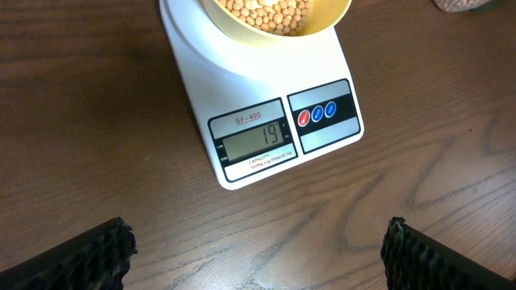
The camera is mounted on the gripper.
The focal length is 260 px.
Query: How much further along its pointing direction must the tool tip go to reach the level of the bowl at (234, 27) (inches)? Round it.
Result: 5 in
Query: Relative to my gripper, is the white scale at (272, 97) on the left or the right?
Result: right
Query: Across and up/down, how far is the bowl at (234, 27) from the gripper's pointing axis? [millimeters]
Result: 16 mm to the left, 66 mm up
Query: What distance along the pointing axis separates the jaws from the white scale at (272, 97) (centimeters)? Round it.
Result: 15 cm
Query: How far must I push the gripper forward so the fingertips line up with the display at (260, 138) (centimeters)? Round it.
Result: 13 cm
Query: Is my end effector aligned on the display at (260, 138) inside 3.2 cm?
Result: yes
